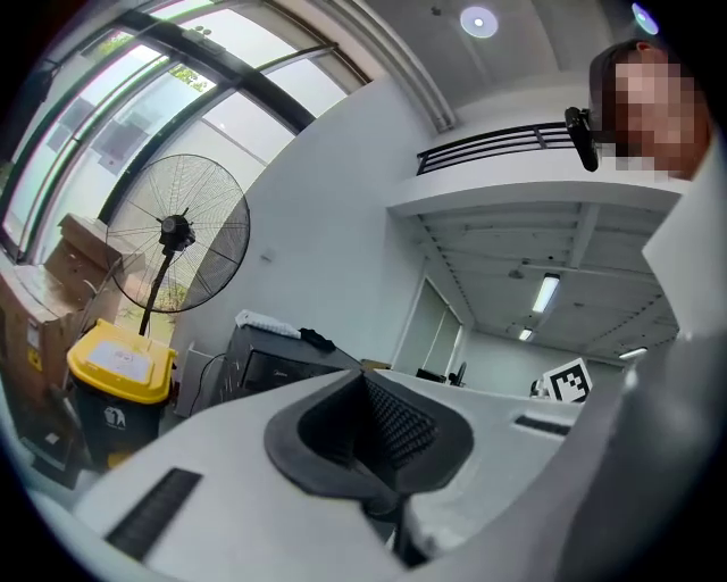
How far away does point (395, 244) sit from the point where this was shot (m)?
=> It's roughly 2.099 meters from the lens.
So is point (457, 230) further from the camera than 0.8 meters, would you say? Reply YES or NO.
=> YES.
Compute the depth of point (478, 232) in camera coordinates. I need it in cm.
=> 192.9 centimeters or so.
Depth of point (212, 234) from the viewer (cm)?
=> I'd estimate 71.1 centimeters.
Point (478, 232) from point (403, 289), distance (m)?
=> Looks like 1.264 meters.
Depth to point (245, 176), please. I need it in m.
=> Estimated at 1.186 meters.
